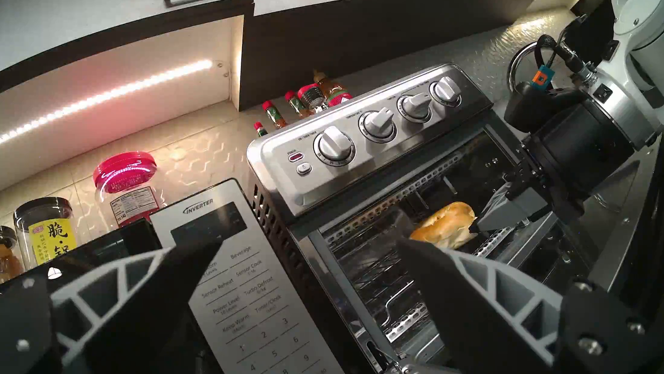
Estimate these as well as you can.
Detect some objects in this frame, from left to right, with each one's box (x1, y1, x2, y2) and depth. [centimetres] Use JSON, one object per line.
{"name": "plastic jar with black lid", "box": [14, 197, 79, 269], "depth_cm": 38.1}
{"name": "jar with pink lid", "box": [93, 151, 167, 230], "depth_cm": 55.1}
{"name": "small bottle with red cap", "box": [262, 101, 288, 128], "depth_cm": 62.3}
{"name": "small bottle with red cap", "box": [284, 91, 313, 118], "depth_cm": 64.7}
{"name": "small bottle with red cap", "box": [298, 84, 328, 114], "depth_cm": 55.6}

